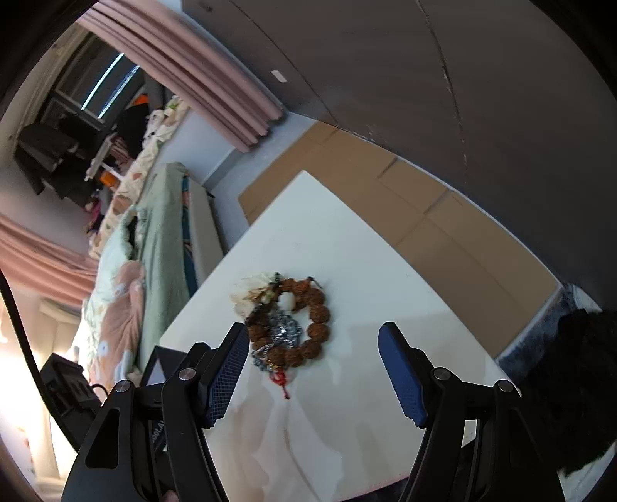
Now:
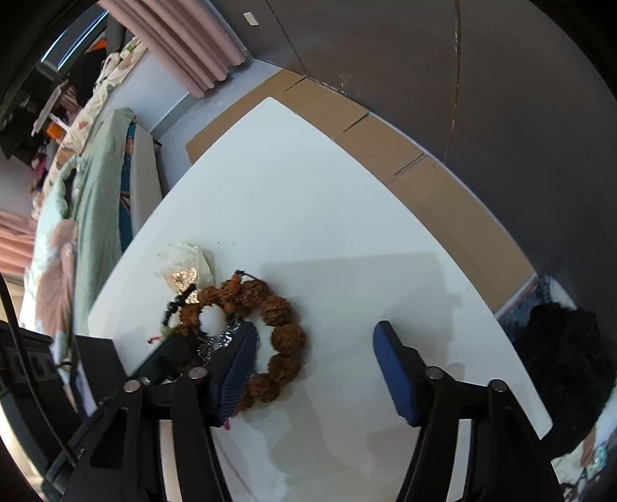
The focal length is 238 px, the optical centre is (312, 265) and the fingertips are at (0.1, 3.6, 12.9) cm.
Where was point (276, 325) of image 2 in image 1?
[314, 322]
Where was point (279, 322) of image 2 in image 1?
[316, 321]
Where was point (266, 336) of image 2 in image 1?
[305, 327]
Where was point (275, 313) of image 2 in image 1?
[315, 315]
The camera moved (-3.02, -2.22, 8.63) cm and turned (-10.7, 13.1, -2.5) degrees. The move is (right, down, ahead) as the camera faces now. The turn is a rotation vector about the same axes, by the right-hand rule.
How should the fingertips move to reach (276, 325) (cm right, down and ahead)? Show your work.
In image 1: (314, 322)
Lens distortion: small
Without the rotation = (314, 322) rotated by (10.7, -13.1, 2.5) degrees = (258, 276)
Parallax in y = 276 − 325 = -49 px
Pixels from centre = 276 − 265 = 11 px
Depth = (focal length × move down − pixels from centre × move ahead) / parallax = (238 × (-2.22) − 11 × 8.63) / (-49) = (-528.36 − 94.93) / (-49) = -623.29 / (-49) = 12.7 cm
Right of the camera = (x − centre x) × depth / focal length = (276 − 312) × 12.7 / 238 = -1.9 cm
Down from the camera = (y − centre y) × depth / focal length = (325 − 265) × 12.7 / 238 = 3.2 cm
Offset = (right, down, depth) − fingertips = (-1.9, 3.2, 12.7) − (0.1, 3.6, 12.9) = (-2.0, -0.4, -0.2) cm
Is that point where the fingertips would close? maybe
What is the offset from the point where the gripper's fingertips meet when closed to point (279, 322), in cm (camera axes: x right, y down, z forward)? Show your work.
In image 1: (316, 321)
Lens distortion: small
Without the rotation = (316, 321) rotated by (10.7, -13.1, 2.5) degrees = (260, 275)
Parallax in y = 275 − 322 = -47 px
Pixels from centre = 275 − 265 = 10 px
Depth = (focal length × move down − pixels from centre × move ahead) / parallax = (238 × (-2.22) − 10 × 8.63) / (-47) = (-528.36 − 86.3) / (-47) = -614.66 / (-47) = 13.1 cm
Right of the camera = (x − centre x) × depth / focal length = (279 − 312) × 13.1 / 238 = -1.8 cm
Down from the camera = (y − centre y) × depth / focal length = (322 − 265) × 13.1 / 238 = 3.1 cm
Offset = (right, down, depth) − fingertips = (-1.8, 3.1, 13.1) − (0.1, 3.6, 12.9) = (-1.9, -0.5, 0.2) cm
Is that point where the fingertips would close? yes
